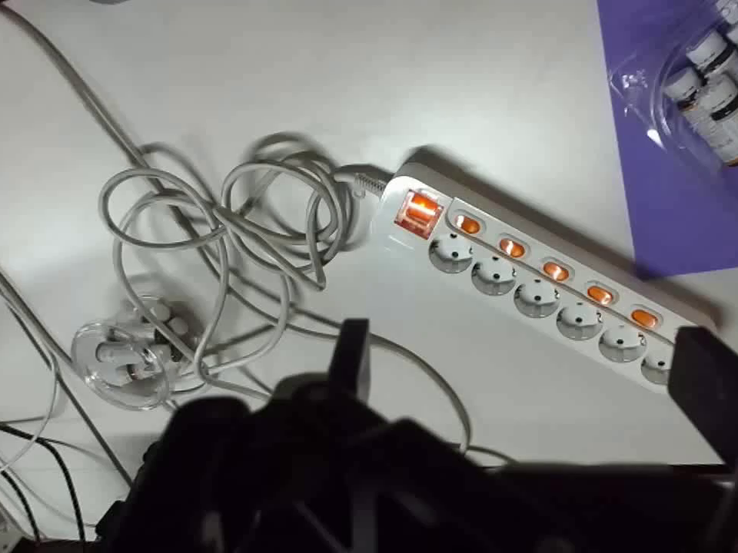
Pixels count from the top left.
Question: What's the range from the camera to the spot at (187, 385)? Report lengths in centimeters.
Answer: approx. 73.6cm

Question: From the camera's viewpoint, is the spot at (372, 223) closer in than the spot at (127, 367)? Answer yes or no.
Answer: yes

Question: What distance separates the spot at (7, 48) from the spot at (372, 223)? Report lengths in centimeters.
Answer: approx. 39.1cm

